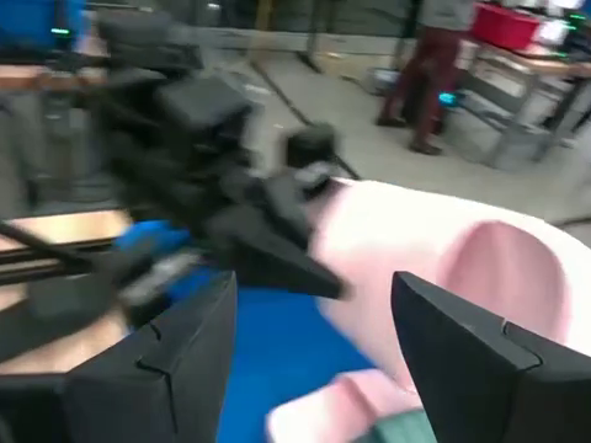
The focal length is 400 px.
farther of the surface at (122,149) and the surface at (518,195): surface at (518,195)
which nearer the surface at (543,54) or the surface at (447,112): surface at (543,54)
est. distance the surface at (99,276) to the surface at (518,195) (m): 3.1
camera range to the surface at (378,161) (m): 3.1
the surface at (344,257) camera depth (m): 0.2
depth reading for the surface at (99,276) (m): 0.7
